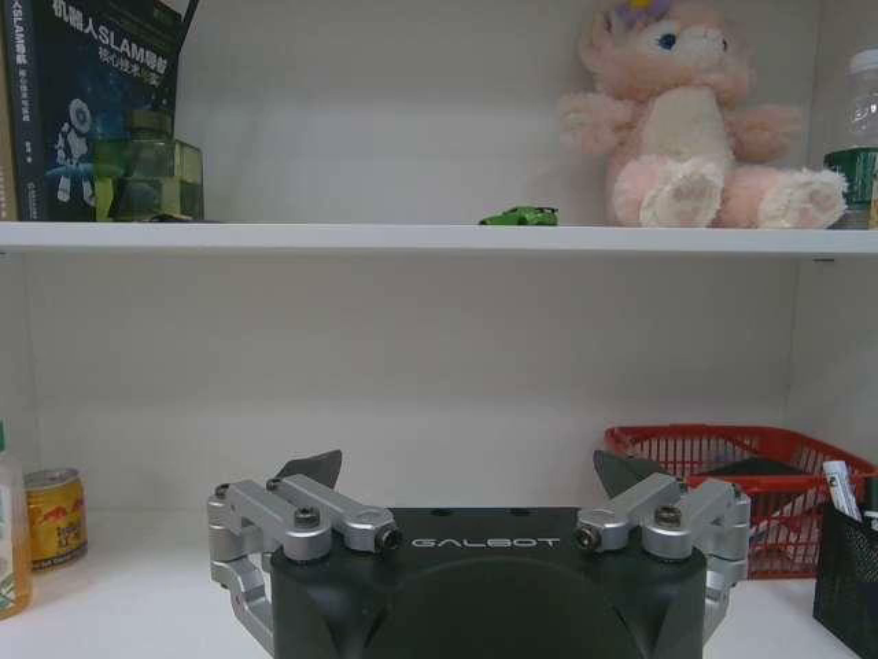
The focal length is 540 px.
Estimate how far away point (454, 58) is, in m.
0.641
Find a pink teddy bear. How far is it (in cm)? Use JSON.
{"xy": [672, 72], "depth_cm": 54.7}
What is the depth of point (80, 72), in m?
0.506
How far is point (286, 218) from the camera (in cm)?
65.9
